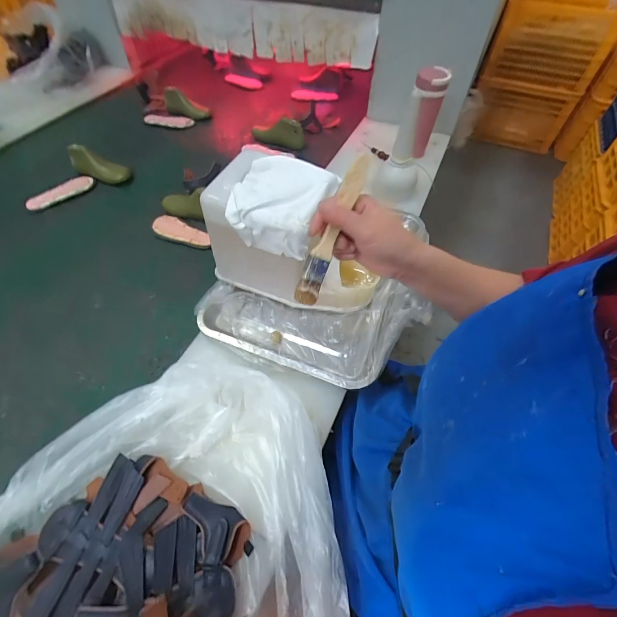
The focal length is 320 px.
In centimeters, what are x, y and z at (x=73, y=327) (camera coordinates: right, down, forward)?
(-40.7, 3.4, 56.0)

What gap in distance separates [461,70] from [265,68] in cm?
64.3

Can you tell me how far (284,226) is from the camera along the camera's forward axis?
392 millimetres

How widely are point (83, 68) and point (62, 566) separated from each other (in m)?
1.32

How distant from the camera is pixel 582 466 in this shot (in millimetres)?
144

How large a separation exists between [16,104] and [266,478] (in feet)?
4.41

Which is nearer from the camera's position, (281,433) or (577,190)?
(281,433)

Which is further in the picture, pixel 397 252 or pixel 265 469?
pixel 265 469

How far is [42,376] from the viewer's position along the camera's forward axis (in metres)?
0.52

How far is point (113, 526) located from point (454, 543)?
35.0 cm

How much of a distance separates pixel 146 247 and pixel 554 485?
0.73 m

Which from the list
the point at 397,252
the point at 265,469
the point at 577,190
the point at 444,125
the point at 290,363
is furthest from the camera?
the point at 577,190

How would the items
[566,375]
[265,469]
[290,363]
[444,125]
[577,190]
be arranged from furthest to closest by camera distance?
[577,190] > [444,125] > [290,363] > [265,469] > [566,375]

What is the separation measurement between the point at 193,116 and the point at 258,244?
82.6 cm

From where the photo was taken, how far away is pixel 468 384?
0.775ft

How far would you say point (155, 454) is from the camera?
1.295 ft

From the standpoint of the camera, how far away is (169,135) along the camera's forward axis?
102.4 centimetres

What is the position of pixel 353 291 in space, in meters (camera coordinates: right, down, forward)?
(0.068, -0.026, 0.488)

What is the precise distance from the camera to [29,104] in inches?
39.87

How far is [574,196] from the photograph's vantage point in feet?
5.76

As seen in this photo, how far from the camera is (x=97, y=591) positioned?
309mm

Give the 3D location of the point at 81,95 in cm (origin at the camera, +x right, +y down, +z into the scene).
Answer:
(-74.8, -70.0, 106.7)

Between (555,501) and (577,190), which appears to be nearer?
(555,501)
